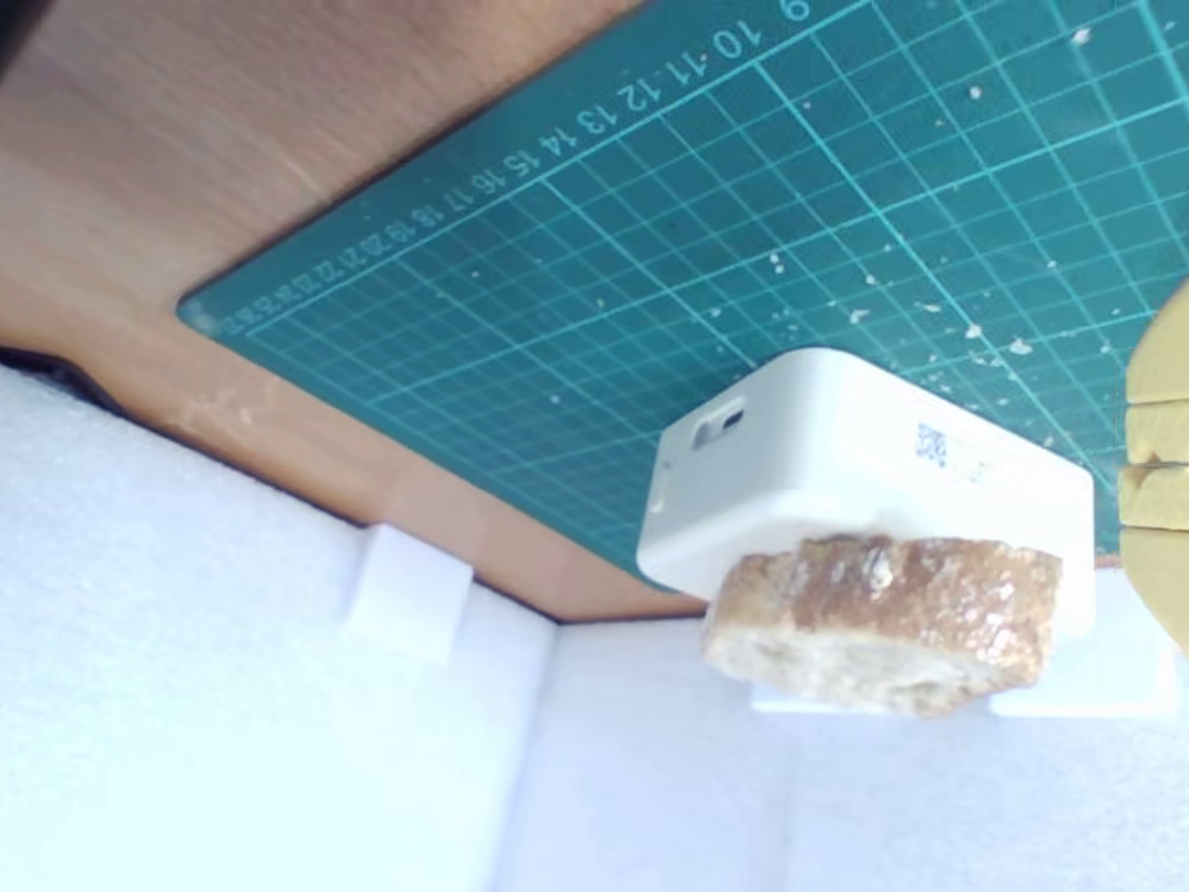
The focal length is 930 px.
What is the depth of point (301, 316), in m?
0.37
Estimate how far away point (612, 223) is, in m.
0.28
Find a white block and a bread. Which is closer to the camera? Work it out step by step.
White block: pixel (414, 581), depth ≈ 60.5 cm
Bread: pixel (878, 622), depth ≈ 27.0 cm
Compare the depths: 27.0 < 60.5
Answer: bread
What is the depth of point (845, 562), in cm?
28.9
